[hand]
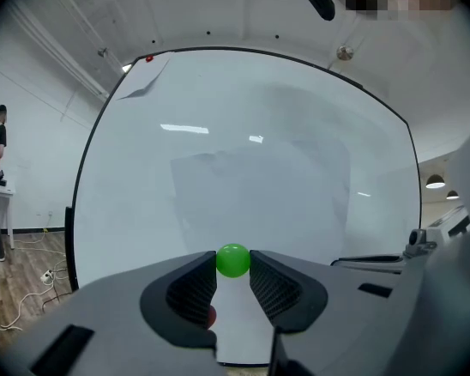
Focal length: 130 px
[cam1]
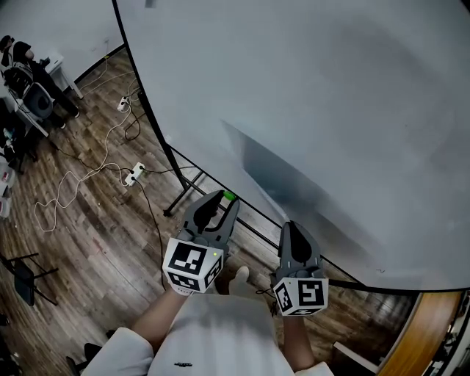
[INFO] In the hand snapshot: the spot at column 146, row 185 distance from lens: 227 millimetres
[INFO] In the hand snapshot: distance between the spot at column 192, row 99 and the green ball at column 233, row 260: 316 millimetres
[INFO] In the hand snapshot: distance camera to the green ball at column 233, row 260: 104 millimetres
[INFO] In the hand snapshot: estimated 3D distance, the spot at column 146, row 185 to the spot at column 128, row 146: 112 millimetres
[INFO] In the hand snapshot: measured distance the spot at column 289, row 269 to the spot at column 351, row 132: 372 millimetres
